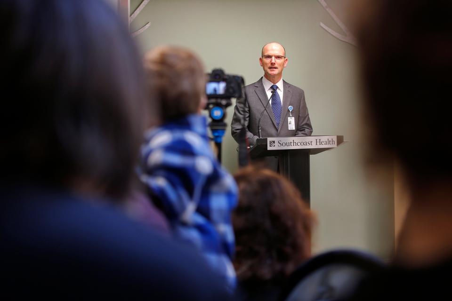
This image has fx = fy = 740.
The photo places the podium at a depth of 4.33 m.
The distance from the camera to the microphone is 4.91 m.
